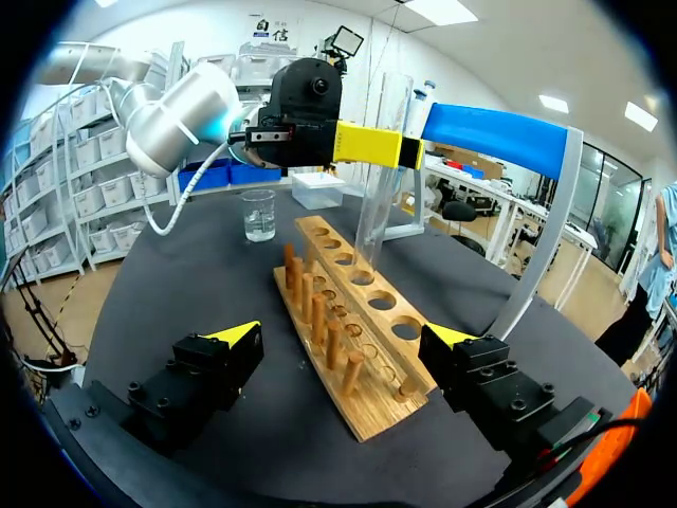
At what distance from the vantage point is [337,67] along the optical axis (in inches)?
56.78

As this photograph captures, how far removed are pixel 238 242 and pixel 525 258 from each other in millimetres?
2984

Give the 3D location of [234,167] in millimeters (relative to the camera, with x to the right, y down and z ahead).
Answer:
(-816, -595, 1460)

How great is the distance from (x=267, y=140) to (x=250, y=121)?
10.8 centimetres

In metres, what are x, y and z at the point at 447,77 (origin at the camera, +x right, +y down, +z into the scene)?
(1.688, -2.726, 2.524)

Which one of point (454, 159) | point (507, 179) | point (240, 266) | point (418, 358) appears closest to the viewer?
point (418, 358)

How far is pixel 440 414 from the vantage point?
14.5 centimetres

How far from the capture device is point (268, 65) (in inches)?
48.51

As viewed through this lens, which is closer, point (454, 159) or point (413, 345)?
point (413, 345)

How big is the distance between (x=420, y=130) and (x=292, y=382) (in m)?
0.36

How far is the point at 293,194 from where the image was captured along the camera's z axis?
607 mm

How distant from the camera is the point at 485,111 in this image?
209mm

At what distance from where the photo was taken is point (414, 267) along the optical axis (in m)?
0.36

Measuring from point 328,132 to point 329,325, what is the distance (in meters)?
0.15

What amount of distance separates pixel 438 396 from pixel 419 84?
11.349 feet

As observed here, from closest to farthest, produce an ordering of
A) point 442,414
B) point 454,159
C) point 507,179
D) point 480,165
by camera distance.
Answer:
point 442,414 < point 480,165 < point 454,159 < point 507,179

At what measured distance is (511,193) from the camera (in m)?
1.39

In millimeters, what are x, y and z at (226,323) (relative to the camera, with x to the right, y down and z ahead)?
(-134, 88, 222)

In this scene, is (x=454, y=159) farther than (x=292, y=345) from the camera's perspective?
Yes

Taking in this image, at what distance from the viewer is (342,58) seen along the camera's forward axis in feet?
4.47

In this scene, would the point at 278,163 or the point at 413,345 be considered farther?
the point at 278,163

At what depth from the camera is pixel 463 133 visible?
0.24 metres

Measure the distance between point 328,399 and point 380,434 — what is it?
0.184 ft
